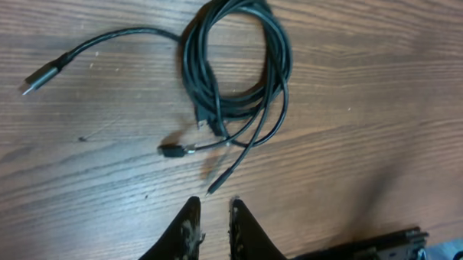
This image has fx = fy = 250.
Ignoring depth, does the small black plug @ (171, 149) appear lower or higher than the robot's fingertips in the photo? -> higher
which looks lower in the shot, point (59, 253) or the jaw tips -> point (59, 253)
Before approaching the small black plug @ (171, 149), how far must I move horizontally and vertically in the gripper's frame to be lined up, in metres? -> left 0.045 / down 0.056
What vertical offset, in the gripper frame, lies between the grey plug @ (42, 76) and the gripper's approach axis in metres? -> up 0.024
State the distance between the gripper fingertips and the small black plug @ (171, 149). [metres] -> 0.151
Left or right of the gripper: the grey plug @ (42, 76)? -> left
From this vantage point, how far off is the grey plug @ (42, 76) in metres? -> 0.179
